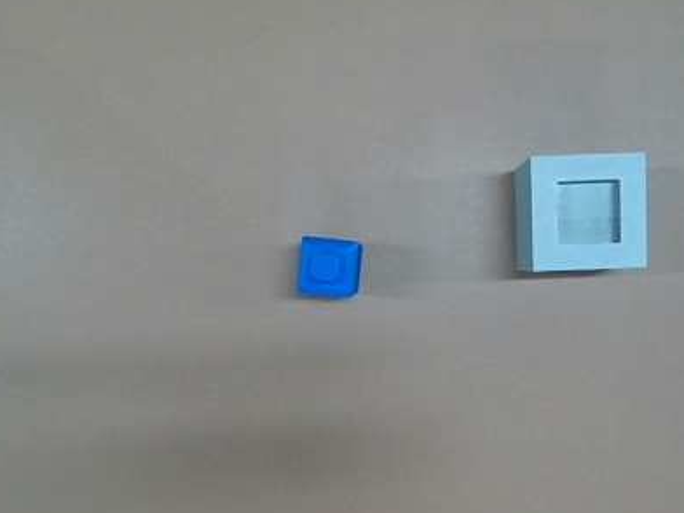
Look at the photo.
What depth does the camera see the surface at 220,53 at?
A) 9.1 centimetres
B) 62.3 centimetres
C) 17.3 centimetres
D) 32.9 centimetres
Answer: B)
Can you tell how far the surface at 349,84 is from the camera?
A) 13.8 centimetres
B) 29.1 centimetres
C) 61.2 centimetres
D) 129.0 centimetres
Answer: C)
Which one is closer up, the surface at 299,119 or the surface at 533,187?
A) the surface at 299,119
B) the surface at 533,187
Answer: B)
What's the distance between the surface at 220,53 and the surface at 299,119?
A) 5.9 centimetres
B) 9.0 centimetres
Answer: B)
From the camera, how far is the surface at 93,451?
A) 100.1 centimetres
B) 63.2 centimetres
Answer: B)
If I'm looking through this camera, how far away is the surface at 210,44?
A) 252.6 centimetres
B) 62.4 centimetres
C) 125.6 centimetres
D) 31.0 centimetres
Answer: B)
